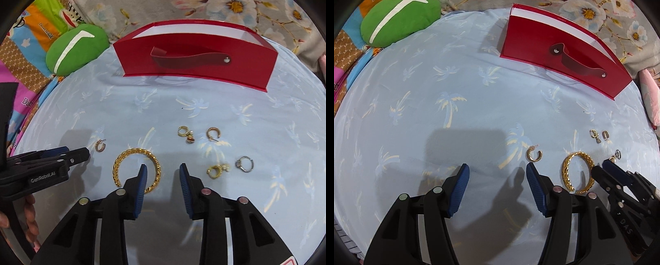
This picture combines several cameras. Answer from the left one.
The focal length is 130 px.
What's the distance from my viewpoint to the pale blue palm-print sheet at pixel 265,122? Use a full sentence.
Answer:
The picture puts the pale blue palm-print sheet at pixel 265,122 at a depth of 14.6 centimeters.
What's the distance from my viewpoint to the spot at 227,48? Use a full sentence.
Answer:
The picture puts the spot at 227,48 at a depth of 15.0 centimeters.
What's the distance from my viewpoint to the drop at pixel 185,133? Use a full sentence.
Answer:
The picture puts the drop at pixel 185,133 at a depth of 15.7 centimeters.
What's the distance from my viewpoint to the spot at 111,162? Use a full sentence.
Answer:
The picture puts the spot at 111,162 at a depth of 15.5 centimeters.
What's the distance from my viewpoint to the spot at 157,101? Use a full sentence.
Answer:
The picture puts the spot at 157,101 at a depth of 20.1 centimeters.
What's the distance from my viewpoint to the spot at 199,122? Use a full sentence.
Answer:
The picture puts the spot at 199,122 at a depth of 16.6 centimeters.
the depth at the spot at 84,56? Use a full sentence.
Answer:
As far as I can tell, the spot at 84,56 is 44.0 centimeters from the camera.
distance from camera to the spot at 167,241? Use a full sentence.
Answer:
The depth of the spot at 167,241 is 9.5 centimeters.
